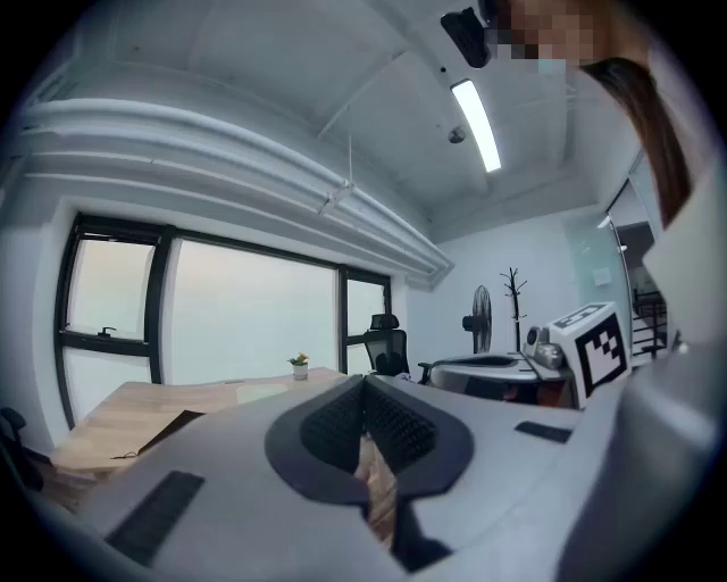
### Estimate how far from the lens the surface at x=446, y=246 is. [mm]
3086 millimetres.

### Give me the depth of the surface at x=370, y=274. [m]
2.396 metres.

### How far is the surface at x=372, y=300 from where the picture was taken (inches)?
94.6 inches.

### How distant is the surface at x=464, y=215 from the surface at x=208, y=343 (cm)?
411.0 centimetres.

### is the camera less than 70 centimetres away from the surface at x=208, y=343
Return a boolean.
False

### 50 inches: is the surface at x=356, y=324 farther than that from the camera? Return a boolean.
True

